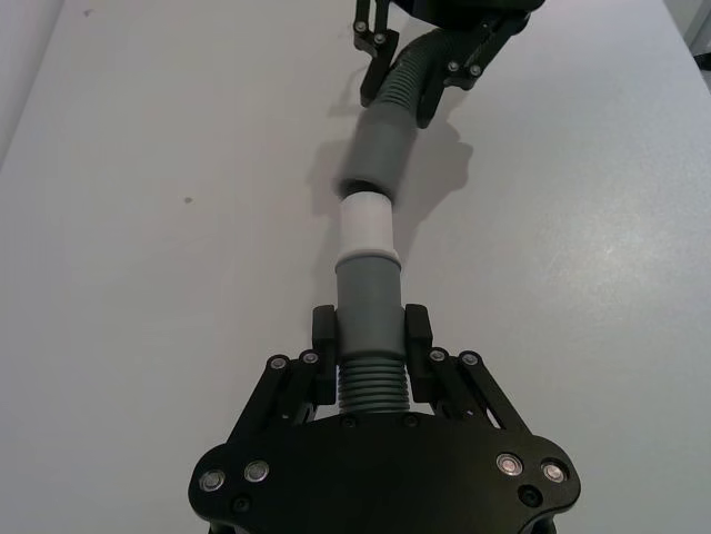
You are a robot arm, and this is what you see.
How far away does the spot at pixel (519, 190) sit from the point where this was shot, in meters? 0.284m.
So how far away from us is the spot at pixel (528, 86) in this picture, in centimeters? 33.6cm.
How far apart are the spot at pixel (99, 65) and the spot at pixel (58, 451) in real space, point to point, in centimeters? 33.8cm.
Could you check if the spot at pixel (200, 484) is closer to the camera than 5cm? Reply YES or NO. NO.
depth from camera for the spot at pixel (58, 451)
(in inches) 8.5in.
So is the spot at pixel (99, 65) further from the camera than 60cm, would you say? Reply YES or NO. NO.
